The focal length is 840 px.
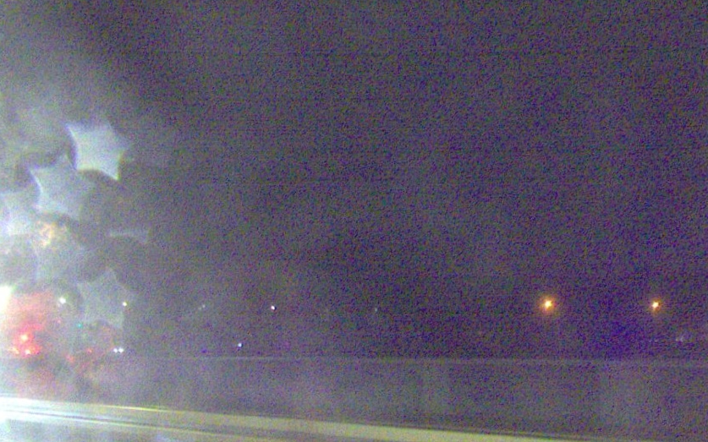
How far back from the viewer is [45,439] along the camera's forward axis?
478 inches

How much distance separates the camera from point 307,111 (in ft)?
8.14

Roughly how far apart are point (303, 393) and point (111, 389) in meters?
5.49

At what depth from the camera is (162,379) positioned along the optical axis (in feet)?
46.9

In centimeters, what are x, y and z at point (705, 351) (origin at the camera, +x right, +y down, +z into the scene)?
(331, 120, 793)

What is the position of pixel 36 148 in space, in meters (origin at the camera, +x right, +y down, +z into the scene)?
(-0.98, -0.21, 2.63)

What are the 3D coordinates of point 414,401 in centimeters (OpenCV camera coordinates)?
(74, 217, 1033)

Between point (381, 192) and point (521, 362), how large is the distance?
7594 millimetres

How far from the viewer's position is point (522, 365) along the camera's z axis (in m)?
9.31

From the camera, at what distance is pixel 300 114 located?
7.26ft

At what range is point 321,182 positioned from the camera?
2422 millimetres

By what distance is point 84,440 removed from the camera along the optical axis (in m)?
11.6

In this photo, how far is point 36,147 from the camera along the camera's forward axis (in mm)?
2591

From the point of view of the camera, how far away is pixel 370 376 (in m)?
10.9
